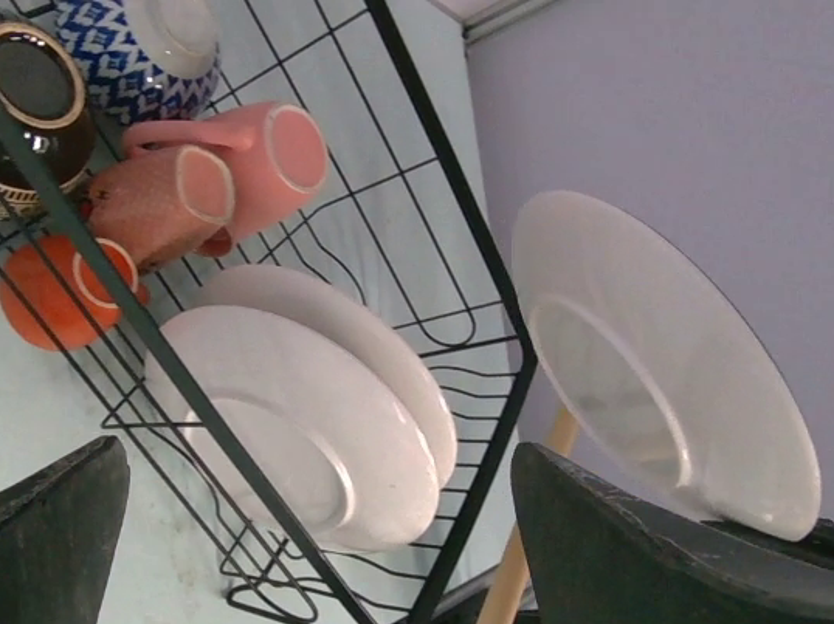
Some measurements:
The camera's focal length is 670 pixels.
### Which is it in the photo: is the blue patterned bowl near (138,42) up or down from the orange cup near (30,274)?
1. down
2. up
2. up

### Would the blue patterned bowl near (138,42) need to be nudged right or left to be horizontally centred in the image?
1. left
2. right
2. right

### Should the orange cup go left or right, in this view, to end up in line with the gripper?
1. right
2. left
1. right

